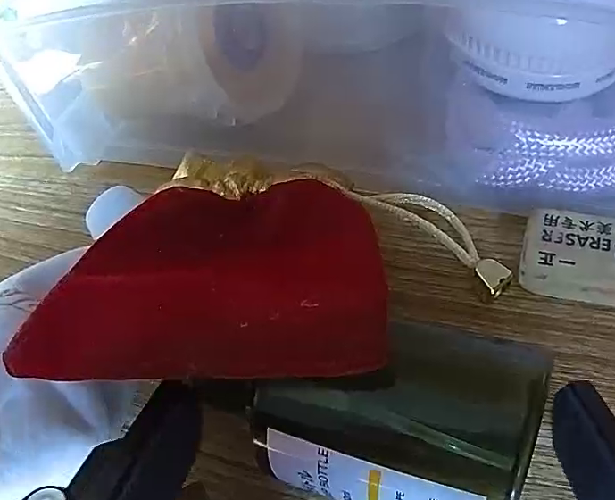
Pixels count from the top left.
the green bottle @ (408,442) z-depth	9.0 centimetres
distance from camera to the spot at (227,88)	15.5 centimetres
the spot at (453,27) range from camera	10.9 centimetres
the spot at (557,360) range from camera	12.7 centimetres
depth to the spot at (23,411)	10.7 centimetres
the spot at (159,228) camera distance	12.8 centimetres
